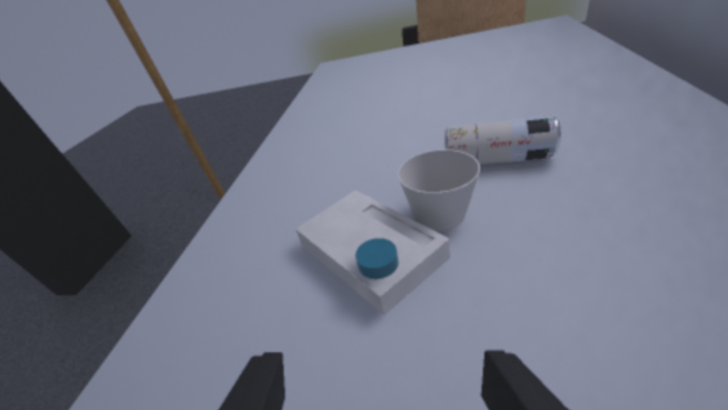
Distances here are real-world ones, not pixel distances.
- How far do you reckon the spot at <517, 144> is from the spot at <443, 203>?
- Around 0.156 m
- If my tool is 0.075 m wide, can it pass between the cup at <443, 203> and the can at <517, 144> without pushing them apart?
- No
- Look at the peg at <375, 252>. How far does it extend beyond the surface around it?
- Around 0.015 m
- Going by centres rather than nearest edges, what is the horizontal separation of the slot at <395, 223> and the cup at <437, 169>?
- Around 0.064 m
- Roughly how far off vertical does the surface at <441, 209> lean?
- Around 13°
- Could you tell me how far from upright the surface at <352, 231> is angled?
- Around 90°
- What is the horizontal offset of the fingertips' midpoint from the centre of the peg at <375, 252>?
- Around 0.169 m
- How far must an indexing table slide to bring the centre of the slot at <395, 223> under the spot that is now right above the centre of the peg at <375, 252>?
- Around 0.059 m
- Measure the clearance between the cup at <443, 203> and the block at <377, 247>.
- Around 0.012 m
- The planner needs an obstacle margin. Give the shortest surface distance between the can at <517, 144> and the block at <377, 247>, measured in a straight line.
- Around 0.122 m
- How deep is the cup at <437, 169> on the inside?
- Around 0.061 m
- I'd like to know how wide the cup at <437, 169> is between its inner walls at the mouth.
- Around 0.082 m
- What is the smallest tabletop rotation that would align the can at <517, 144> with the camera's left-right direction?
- Around 9°
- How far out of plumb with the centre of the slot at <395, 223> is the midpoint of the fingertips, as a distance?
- Around 0.224 m
